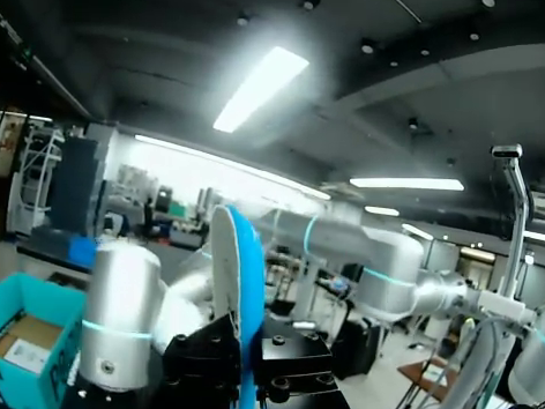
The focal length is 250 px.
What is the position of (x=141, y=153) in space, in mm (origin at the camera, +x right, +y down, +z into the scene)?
(-2681, -1130, 4485)

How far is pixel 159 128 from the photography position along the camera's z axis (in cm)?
445.1

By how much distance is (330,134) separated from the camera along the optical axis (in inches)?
149.61

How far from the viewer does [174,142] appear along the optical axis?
4.549m

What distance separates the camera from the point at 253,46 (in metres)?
2.283

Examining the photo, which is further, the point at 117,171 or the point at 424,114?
the point at 117,171

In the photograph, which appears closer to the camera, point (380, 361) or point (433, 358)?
point (433, 358)

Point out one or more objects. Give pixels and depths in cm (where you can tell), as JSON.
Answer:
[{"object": "dark ceiling", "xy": [158, 12]}, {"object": "long bright strip lamp", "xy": [260, 89], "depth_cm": 196.5}]

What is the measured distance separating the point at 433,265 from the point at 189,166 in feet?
19.811

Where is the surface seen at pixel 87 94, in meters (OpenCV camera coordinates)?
(-3.358, -2.207, 3.253)

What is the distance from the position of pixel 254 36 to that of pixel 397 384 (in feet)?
12.792

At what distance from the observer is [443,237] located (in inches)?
194.15

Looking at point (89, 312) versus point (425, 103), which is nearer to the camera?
point (89, 312)

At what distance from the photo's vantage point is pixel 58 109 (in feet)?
11.225

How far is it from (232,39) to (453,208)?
5.270 meters

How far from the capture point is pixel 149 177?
4482 mm

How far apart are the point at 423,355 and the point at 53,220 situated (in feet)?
15.061

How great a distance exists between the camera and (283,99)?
3.130 metres
